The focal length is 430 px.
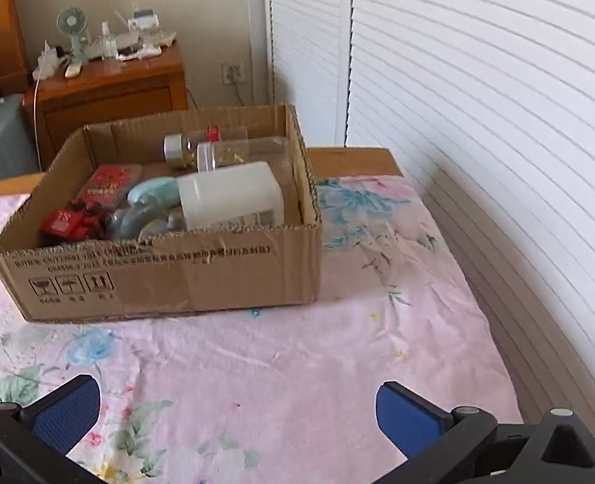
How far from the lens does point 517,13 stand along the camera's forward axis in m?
0.37

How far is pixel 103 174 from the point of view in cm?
45.7

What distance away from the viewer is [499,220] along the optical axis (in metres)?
0.49

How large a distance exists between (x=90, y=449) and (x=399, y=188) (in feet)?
1.31

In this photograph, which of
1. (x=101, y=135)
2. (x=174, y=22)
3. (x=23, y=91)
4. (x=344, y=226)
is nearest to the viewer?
(x=344, y=226)

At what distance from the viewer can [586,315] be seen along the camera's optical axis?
36.2cm

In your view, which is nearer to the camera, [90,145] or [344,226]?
[344,226]

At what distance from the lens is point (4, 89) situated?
1.09 meters

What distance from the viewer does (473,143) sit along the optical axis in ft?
1.67

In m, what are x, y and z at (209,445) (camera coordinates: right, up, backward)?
(-0.053, -0.128, -0.246)

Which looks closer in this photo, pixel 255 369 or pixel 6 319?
pixel 255 369

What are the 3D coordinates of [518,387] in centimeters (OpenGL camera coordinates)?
(28.7, -17.5, -47.5)

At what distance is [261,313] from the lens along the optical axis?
33.2cm

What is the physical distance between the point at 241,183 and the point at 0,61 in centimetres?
124.2

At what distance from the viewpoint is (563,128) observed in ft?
1.18

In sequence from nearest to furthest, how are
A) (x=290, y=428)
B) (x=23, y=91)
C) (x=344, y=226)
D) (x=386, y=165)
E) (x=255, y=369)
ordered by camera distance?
(x=290, y=428), (x=255, y=369), (x=344, y=226), (x=386, y=165), (x=23, y=91)

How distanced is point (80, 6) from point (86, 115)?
1.641 ft

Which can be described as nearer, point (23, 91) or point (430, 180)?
point (430, 180)

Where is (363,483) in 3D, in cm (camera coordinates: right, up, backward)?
(4.3, -14.2, -22.8)

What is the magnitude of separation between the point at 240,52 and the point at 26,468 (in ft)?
5.47

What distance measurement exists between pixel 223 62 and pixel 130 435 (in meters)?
1.53

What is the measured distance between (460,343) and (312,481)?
0.498ft

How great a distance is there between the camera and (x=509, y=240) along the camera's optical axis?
0.47m
